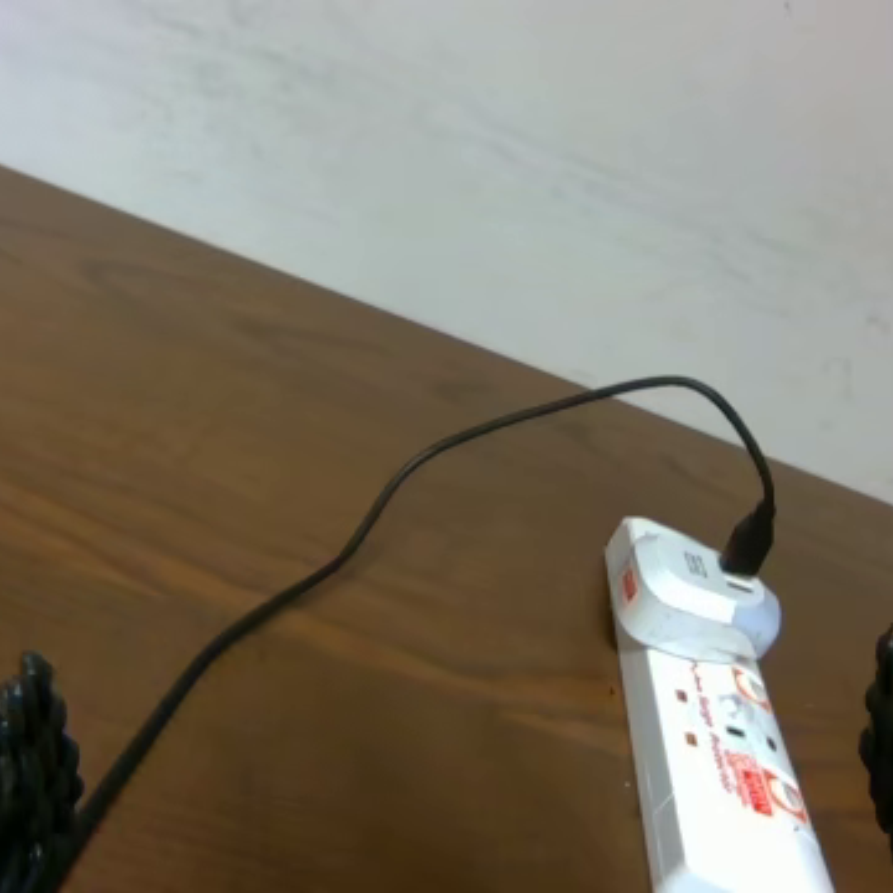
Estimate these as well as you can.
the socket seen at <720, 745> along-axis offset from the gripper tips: 6.5 inches
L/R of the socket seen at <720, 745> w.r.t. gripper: right
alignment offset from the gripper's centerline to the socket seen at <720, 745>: 4.1 inches to the right and 6.6 inches down
